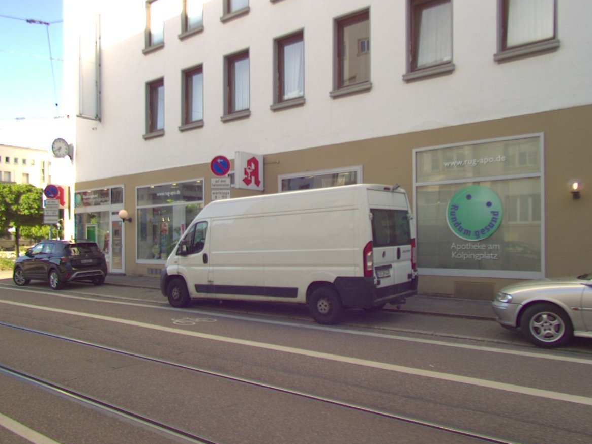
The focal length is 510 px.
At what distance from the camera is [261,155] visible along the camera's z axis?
15.5 meters

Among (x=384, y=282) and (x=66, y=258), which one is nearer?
(x=384, y=282)

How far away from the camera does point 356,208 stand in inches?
352

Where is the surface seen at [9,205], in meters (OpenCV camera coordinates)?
(-16.69, -0.94, 28.25)

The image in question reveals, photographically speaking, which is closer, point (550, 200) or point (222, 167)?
point (550, 200)

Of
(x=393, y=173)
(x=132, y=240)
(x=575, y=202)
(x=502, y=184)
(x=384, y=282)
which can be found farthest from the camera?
(x=132, y=240)

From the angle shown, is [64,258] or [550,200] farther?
[64,258]

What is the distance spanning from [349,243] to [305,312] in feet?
8.31

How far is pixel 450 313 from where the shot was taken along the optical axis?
1009 cm

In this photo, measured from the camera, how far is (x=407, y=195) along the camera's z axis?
33.7 ft

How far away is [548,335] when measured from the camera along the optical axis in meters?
7.75

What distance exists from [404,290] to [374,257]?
4.43 ft

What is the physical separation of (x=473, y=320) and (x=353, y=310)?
7.55ft

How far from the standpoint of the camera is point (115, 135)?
66.5ft

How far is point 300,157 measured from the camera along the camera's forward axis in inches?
577

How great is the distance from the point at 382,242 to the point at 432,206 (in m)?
3.87

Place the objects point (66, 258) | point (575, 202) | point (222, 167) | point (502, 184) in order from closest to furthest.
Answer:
point (575, 202)
point (502, 184)
point (222, 167)
point (66, 258)

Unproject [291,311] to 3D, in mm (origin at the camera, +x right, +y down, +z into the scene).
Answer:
(-120, 1872, 10891)

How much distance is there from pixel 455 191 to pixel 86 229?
54.9ft

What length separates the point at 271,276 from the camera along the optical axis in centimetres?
990

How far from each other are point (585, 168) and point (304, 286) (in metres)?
6.00

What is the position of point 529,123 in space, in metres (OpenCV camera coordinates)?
(4.83, -1.99, 11.11)

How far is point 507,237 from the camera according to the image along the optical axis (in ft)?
37.4
